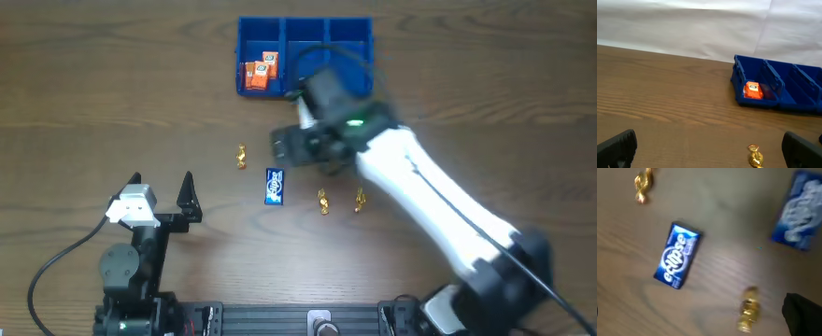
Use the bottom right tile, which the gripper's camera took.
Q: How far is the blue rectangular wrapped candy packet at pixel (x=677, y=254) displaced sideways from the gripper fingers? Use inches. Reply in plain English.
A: The left/right displacement of the blue rectangular wrapped candy packet at pixel (x=677, y=254) relative to the tool tip is 1.3 in left.
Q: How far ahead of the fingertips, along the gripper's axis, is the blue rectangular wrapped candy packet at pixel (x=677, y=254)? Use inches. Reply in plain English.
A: Moving straight along its axis, the tool tip reaches the level of the blue rectangular wrapped candy packet at pixel (x=677, y=254) after 6.0 in.
